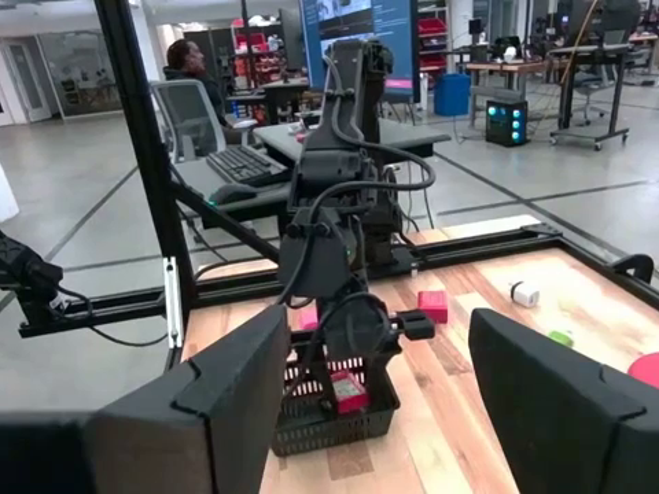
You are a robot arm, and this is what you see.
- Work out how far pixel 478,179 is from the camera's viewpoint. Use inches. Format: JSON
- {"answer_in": 169.2}
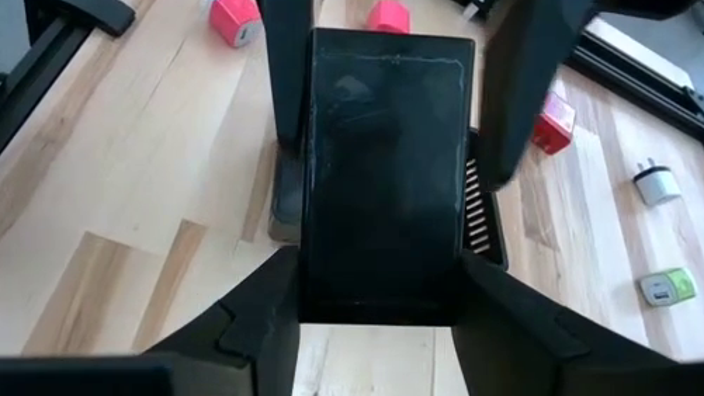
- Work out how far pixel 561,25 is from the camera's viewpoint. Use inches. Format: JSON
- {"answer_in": 3.8}
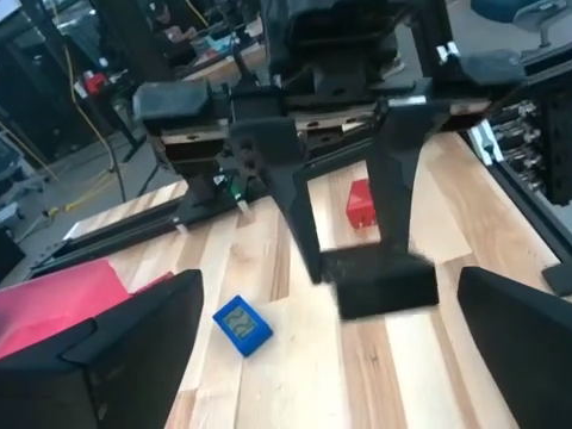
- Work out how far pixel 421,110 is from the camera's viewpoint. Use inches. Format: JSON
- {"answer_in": 7.1}
